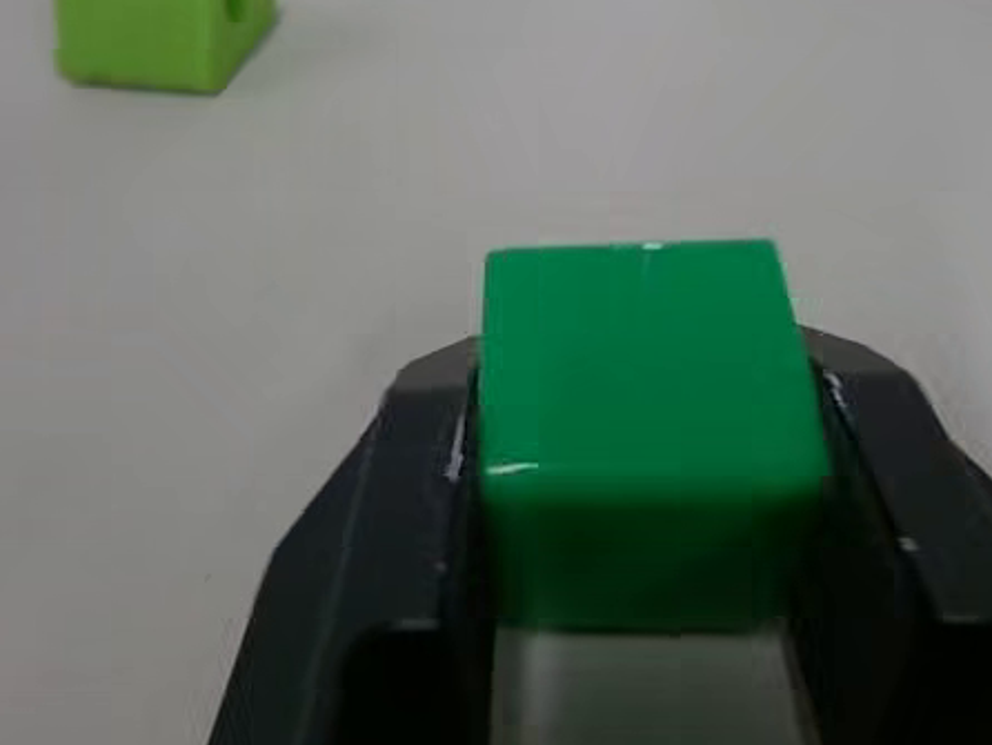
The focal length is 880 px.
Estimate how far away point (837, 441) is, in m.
0.07
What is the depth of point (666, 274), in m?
0.08
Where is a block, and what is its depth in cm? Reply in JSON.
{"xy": [655, 465], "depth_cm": 6.7}
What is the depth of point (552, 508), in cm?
6.7
